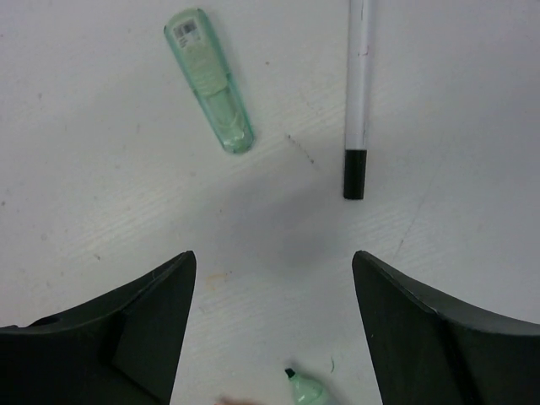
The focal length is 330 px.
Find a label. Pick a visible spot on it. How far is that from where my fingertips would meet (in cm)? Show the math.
Where the fingertips would meet: at (273, 247), depth ≈ 14.9 cm
Label: at (186, 34), depth ≈ 19.0 cm
Ahead = object depth − fingertip depth = 19.0 − 14.9 = 4.1 cm
Right of the fingertips ≈ -5.0 cm
Down from the fingertips ≈ -11.8 cm
Distance = √(ahead² + right² + down²) = √(4.1² + (-5.0)² + (-11.8)²) = 13.5 cm
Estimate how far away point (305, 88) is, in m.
0.201
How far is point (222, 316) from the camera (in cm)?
22.6
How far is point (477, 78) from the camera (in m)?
0.194
